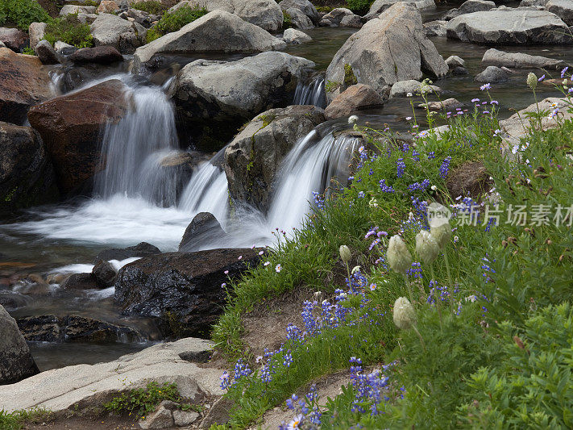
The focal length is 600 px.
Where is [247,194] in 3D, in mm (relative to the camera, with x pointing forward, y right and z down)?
(9989, -641, -347)

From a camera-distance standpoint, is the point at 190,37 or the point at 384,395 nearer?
the point at 384,395

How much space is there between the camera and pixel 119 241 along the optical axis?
34.7 ft

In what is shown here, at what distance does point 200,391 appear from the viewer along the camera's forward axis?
4575 mm

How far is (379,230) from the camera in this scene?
5176 mm

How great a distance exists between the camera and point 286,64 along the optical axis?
12961 millimetres

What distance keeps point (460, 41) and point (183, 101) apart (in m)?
9.73

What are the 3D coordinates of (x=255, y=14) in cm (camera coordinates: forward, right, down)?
(2209, -112, -735)

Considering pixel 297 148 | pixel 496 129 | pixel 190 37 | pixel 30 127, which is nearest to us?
pixel 496 129

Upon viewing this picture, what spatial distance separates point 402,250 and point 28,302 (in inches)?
283

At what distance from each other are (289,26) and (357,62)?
11079 mm

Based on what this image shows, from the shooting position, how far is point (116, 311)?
25.4ft

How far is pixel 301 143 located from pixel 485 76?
5326 millimetres

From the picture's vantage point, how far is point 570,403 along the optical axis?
178 centimetres

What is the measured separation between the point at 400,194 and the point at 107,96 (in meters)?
9.83

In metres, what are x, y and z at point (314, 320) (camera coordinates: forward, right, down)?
(4.14, 0.19, 0.72)

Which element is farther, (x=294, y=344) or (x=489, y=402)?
(x=294, y=344)

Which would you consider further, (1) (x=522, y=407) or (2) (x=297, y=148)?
(2) (x=297, y=148)

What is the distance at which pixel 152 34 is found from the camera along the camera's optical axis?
64.9 feet

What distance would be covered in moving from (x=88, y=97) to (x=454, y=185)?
10032 millimetres

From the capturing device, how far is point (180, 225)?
11.2 meters

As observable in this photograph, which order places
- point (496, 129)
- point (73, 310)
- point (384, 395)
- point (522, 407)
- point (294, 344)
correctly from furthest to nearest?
point (73, 310) > point (496, 129) > point (294, 344) > point (384, 395) > point (522, 407)

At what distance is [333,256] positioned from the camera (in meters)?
5.39
